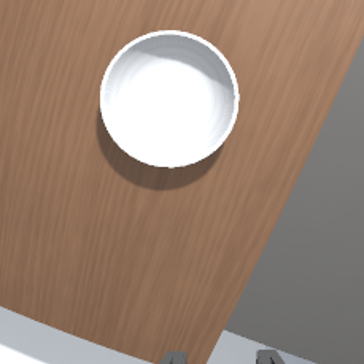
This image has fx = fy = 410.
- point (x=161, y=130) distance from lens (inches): 13.0
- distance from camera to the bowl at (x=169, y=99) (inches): 12.7
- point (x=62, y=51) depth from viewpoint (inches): 12.8
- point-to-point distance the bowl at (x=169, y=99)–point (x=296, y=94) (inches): 4.0
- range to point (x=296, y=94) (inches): 12.3
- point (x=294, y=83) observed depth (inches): 12.2
